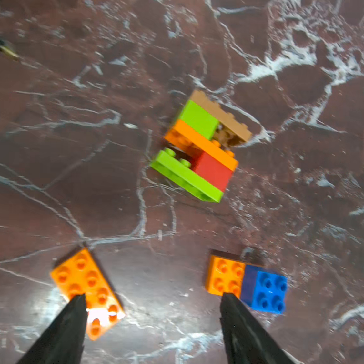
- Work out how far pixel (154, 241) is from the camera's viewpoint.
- Roughly 201 mm.
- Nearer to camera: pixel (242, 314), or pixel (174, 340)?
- Pixel (242, 314).
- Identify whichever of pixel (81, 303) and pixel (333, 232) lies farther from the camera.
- Pixel (333, 232).
